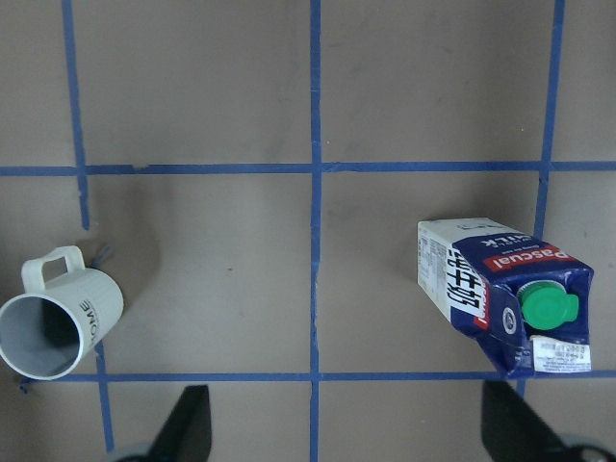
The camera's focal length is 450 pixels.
What distance along the pointing axis separates the jaws from the cup at (x=56, y=321)? Measure in millimeters.
307 mm

sideways offset the cup at (x=56, y=321) vs gripper
Measure in millimeters.
282 mm to the left

